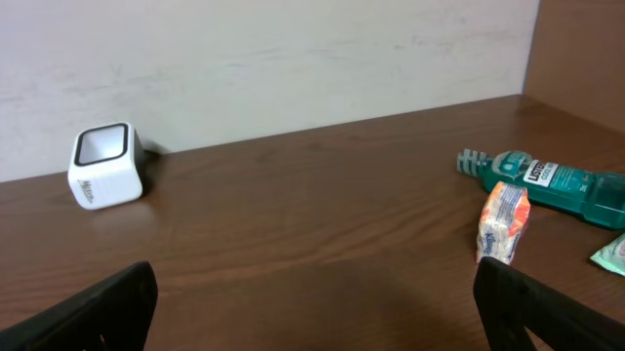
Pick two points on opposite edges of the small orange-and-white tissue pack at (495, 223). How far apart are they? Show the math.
Actual span ~ 4.0 cm
Edge pixels: (479, 219), (524, 230)
Span in pixels = sqrt((524 - 479)**2 + (230 - 219)**2) = 46 px
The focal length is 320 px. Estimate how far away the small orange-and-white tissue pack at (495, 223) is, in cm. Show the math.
Distance = focal length * actual span / span in pixels = 320 * 4.0 / 46 = 27.8 cm
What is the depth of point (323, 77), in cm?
57.8
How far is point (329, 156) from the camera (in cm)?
52.3
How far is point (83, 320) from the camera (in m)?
0.065
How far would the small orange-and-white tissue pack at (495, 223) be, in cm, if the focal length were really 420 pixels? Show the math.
Distance = focal length * actual span / span in pixels = 420 * 4.0 / 46 = 36.5 cm
